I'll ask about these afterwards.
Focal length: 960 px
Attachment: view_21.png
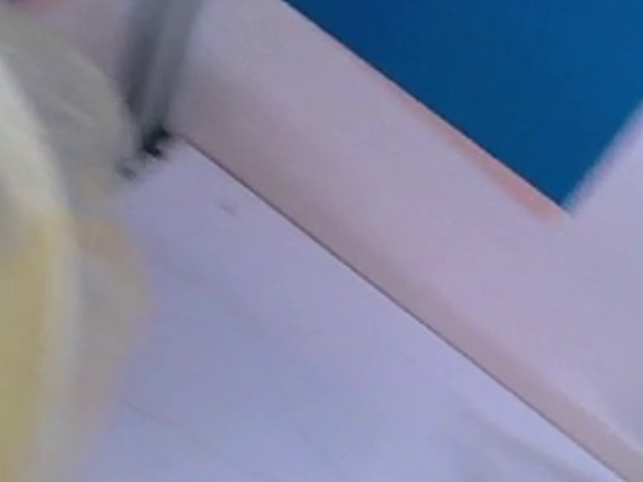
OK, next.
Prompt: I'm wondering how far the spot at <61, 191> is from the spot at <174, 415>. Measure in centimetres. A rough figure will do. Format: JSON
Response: {"result_cm": 33}

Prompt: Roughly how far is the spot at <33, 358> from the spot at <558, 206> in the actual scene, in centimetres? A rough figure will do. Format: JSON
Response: {"result_cm": 39}

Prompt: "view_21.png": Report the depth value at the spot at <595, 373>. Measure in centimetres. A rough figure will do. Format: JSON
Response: {"result_cm": 58}

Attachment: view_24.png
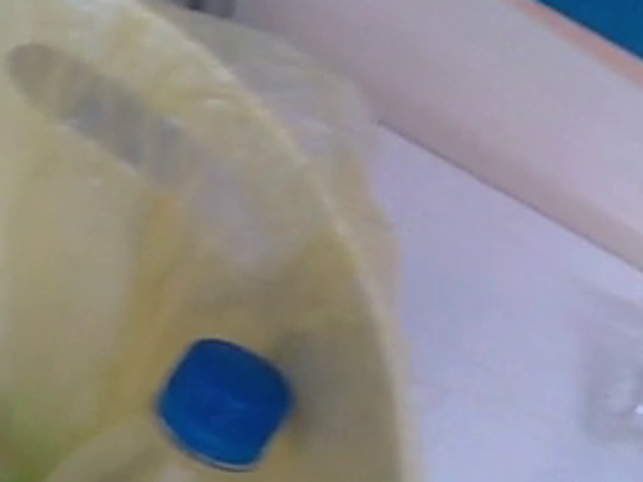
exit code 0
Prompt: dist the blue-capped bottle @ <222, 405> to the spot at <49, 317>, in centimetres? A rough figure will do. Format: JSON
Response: {"result_cm": 12}

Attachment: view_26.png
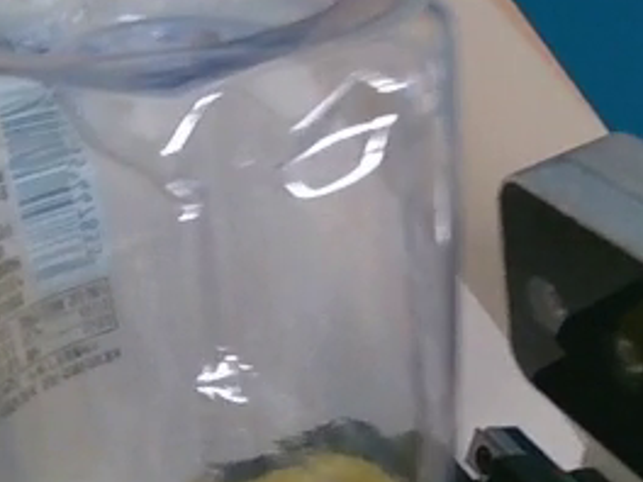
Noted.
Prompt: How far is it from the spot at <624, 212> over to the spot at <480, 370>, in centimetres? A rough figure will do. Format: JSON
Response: {"result_cm": 50}

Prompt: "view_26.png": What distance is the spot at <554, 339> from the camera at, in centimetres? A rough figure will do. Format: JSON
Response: {"result_cm": 16}

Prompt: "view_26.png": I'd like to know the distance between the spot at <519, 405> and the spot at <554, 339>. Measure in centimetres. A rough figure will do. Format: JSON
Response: {"result_cm": 50}

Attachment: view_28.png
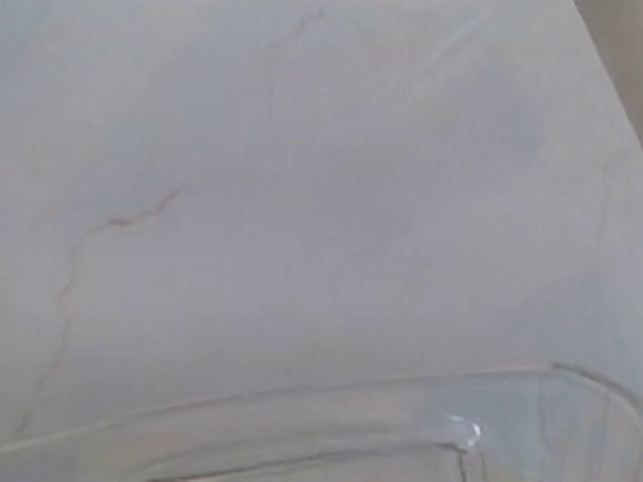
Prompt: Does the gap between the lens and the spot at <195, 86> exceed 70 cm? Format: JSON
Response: {"result": false}

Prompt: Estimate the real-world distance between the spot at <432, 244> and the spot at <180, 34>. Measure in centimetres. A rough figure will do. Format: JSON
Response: {"result_cm": 17}

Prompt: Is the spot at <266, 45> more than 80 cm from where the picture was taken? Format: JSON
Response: {"result": false}

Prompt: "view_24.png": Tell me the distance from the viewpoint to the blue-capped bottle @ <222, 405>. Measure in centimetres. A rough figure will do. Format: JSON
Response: {"result_cm": 23}

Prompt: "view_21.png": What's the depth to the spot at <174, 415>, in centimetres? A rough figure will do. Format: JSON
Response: {"result_cm": 52}

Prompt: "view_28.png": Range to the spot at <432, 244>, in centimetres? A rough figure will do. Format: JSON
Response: {"result_cm": 51}

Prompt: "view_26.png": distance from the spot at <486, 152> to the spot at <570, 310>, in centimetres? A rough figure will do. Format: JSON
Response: {"result_cm": 59}

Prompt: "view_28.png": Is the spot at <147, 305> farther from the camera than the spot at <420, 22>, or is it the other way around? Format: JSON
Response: {"result": "spot at <420, 22>"}

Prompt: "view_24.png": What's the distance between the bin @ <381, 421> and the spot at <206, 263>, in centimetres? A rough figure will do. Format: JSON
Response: {"result_cm": 8}

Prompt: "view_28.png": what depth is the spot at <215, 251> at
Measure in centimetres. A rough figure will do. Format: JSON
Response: {"result_cm": 42}

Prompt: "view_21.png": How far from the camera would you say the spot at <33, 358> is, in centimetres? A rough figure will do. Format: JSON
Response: {"result_cm": 19}

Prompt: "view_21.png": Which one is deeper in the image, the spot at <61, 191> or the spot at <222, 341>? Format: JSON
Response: {"result": "spot at <222, 341>"}

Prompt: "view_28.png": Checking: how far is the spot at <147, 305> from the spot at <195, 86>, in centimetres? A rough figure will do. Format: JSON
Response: {"result_cm": 12}

